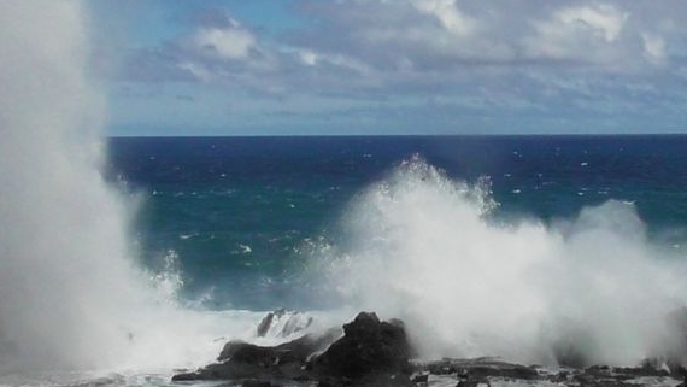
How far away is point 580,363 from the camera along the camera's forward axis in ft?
94.9

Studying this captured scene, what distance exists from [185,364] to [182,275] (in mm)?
16132

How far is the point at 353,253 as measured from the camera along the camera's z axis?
3963cm

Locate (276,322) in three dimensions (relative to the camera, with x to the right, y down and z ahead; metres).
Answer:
(-2.01, 3.90, 32.54)

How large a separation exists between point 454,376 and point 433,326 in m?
4.95

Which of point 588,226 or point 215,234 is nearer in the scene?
point 588,226

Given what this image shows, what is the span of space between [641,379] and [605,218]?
454 inches

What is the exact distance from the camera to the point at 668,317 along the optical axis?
28.5 meters

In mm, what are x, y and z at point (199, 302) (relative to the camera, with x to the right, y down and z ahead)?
(-5275, 3989, 39658)

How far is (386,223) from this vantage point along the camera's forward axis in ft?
129

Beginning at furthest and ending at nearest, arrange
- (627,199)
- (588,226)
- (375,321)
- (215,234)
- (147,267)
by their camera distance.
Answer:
(627,199) → (215,234) → (147,267) → (588,226) → (375,321)

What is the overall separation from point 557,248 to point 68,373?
16.4 meters

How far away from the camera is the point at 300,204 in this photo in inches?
2865

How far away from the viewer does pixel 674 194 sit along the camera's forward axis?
77.7m

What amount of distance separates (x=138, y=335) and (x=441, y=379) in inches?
371

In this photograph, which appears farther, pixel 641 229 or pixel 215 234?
pixel 215 234

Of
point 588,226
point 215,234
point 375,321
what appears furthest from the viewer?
point 215,234

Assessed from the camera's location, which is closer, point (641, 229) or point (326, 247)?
point (641, 229)

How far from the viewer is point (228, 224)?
2426 inches

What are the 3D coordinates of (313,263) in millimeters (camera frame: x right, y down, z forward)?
(-1205, 2879, 44333)

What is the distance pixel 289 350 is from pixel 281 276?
15199 mm

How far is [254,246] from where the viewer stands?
52.4 metres

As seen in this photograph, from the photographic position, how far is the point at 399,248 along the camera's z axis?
37.6 meters
